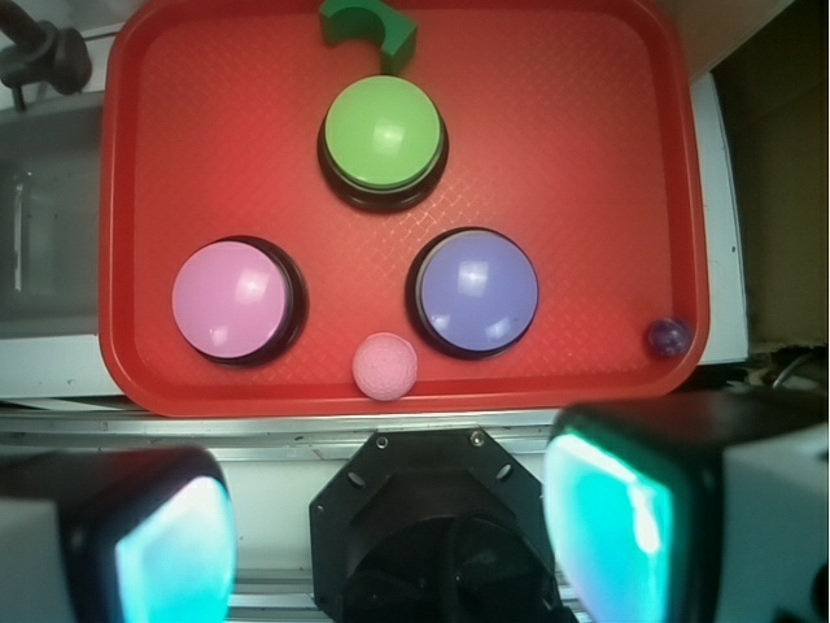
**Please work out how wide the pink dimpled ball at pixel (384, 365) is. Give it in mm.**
41 mm

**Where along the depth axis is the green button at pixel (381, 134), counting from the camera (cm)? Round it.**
26 cm

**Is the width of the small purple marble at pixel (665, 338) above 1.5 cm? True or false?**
true

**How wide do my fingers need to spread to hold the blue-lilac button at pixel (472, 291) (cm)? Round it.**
8 cm

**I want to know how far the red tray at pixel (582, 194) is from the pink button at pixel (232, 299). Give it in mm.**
241 mm

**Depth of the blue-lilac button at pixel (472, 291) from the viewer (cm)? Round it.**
26 cm

